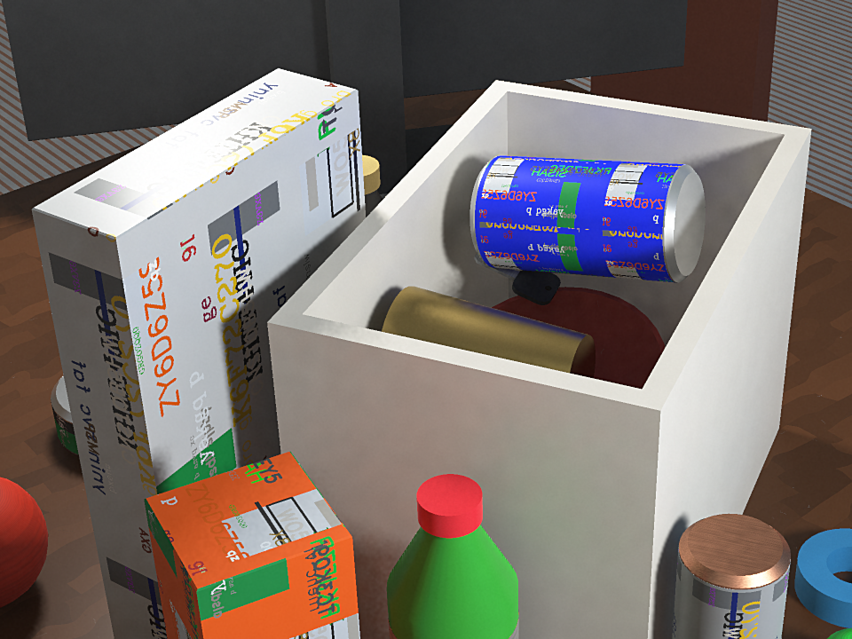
closer to camera: the key at 529,283 or the box at 190,302?
The box
Estimate how far from the lens the bottle at 452,571 is. Roughly is fine.
73 centimetres
Depth comparison between the monitor at 327,40 and the spot at 661,287: which is farther?
The monitor at 327,40
Next: the spot at 448,282 or the spot at 537,540, which is closer to the camera?
The spot at 537,540
how far away is the spot at 141,130 from the camera in this shot
Roughly is fine.
357 centimetres
The spot at 60,38 vs the spot at 66,505, which is nearer the lens?
The spot at 66,505
